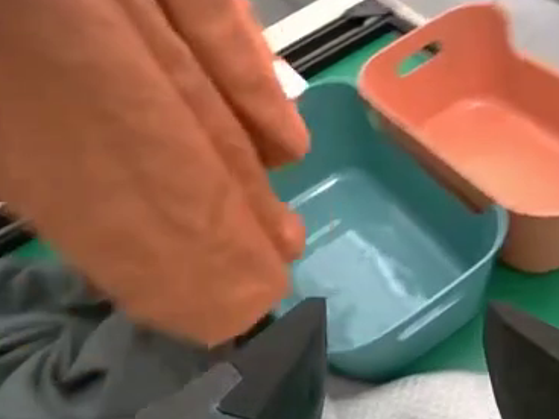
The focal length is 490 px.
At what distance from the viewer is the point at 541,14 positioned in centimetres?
205.1

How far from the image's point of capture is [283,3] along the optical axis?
9.038 feet

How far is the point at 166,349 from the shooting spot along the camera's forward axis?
434mm

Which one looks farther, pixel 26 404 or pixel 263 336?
pixel 26 404

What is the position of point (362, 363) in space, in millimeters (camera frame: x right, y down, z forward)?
(62, 115, 357)

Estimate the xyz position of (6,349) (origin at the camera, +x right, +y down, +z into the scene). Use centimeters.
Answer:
(-26.0, 13.7, 51.7)

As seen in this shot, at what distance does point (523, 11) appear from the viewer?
6.886 feet

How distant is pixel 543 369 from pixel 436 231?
0.43 m

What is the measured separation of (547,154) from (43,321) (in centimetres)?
56.0

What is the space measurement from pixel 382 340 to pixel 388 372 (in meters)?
0.08

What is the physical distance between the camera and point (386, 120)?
1.540ft

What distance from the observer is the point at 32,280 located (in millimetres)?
591

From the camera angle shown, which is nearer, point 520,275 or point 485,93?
point 520,275

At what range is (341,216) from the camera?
552mm

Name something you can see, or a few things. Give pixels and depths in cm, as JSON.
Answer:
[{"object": "teal tub", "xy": [391, 269], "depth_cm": 48.5}]

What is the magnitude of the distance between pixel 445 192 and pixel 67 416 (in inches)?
14.43

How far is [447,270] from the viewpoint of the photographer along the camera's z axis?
46.2cm
